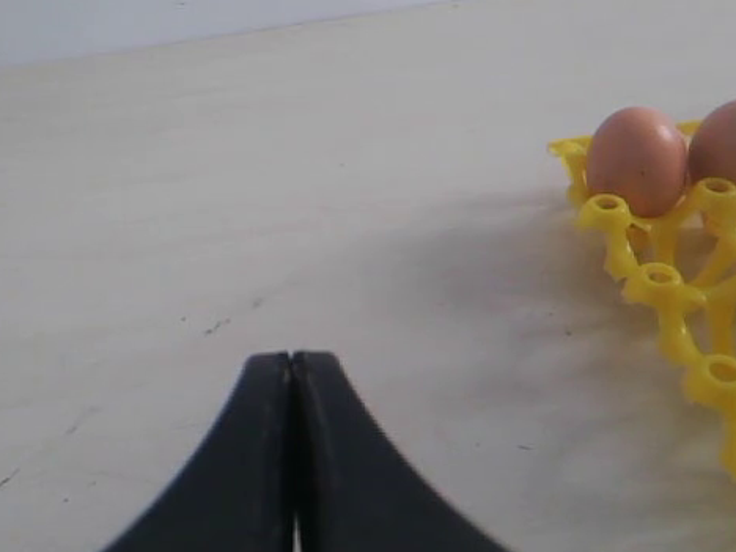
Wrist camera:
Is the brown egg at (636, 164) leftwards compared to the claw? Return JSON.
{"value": false}
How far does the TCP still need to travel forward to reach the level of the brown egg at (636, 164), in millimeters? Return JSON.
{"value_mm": 226}
